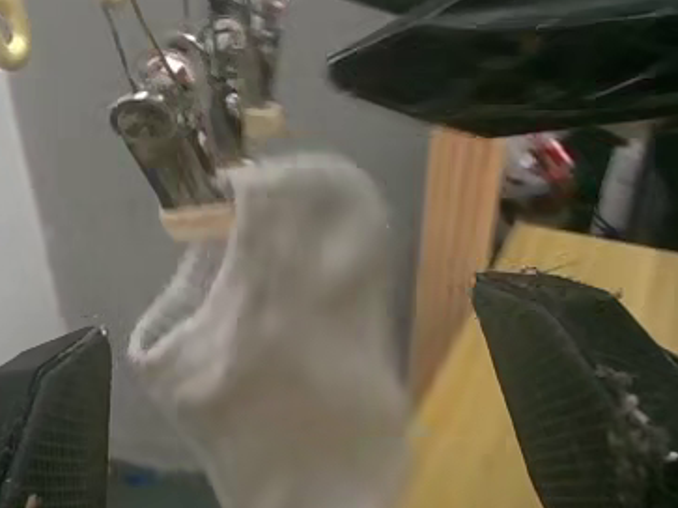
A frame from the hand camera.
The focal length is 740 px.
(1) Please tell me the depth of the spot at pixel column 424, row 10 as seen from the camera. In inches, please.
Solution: Depth: 5 in.
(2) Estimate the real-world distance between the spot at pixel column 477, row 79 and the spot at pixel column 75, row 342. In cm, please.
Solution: I'd say 8 cm.
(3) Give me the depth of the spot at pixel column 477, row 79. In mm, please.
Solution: Around 126 mm.
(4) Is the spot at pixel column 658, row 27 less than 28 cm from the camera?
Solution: yes
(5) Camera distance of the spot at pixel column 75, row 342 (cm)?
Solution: It's about 10 cm away.
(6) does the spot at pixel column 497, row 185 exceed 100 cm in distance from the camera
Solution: no
